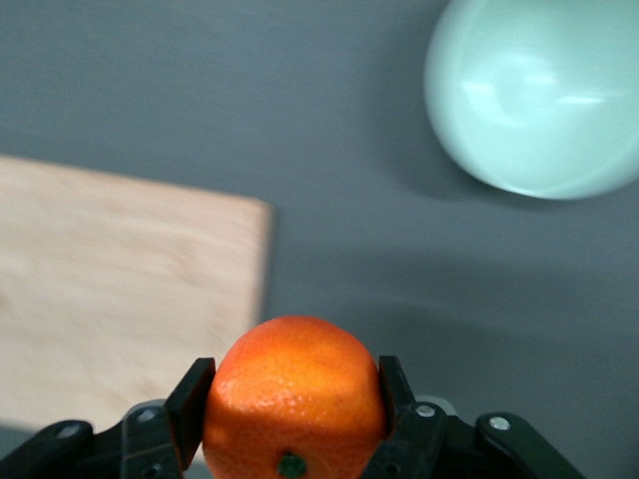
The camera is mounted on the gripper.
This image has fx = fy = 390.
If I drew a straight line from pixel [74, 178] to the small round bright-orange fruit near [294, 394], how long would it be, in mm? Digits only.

261

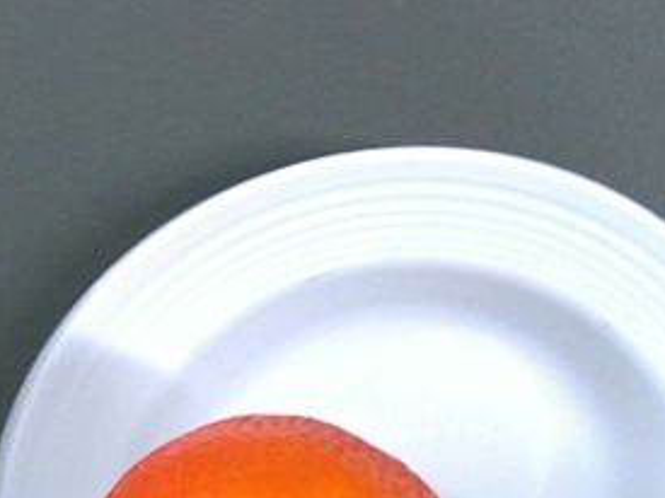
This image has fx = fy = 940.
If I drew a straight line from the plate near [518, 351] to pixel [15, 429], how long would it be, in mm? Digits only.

134

